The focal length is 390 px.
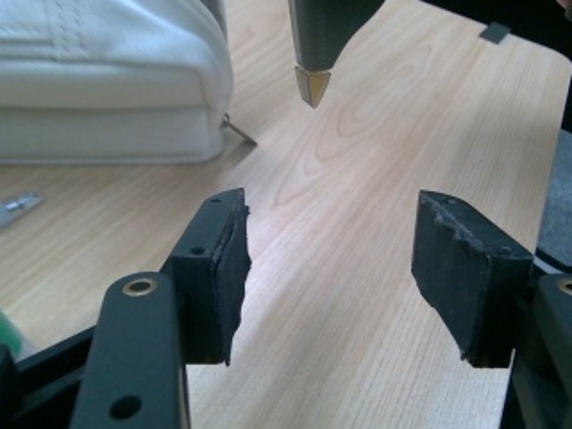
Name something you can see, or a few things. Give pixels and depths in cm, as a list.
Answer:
- pouch (67, 88): 13.6 cm

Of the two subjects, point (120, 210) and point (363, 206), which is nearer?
point (120, 210)

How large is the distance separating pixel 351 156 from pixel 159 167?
11.2 centimetres

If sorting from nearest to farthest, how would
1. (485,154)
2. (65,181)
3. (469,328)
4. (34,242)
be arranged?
(469,328) < (34,242) < (65,181) < (485,154)

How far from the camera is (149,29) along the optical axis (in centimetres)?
13.2

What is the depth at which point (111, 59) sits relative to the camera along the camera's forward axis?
12.9 cm

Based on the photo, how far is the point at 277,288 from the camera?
0.563 ft

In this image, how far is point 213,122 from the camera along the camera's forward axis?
0.19 metres

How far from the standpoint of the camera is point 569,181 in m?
1.36

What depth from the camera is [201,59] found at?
0.452ft

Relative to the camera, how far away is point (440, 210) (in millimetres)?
92

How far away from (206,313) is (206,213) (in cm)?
2.5

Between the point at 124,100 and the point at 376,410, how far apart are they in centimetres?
15.2

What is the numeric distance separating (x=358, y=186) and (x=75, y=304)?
15.0 centimetres

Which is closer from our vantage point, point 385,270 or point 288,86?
point 385,270

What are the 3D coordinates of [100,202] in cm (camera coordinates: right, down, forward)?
(-9.0, -0.6, 18.8)

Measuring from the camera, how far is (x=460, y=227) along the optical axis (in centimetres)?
8.3

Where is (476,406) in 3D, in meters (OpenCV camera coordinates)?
(0.074, 0.075, 0.149)
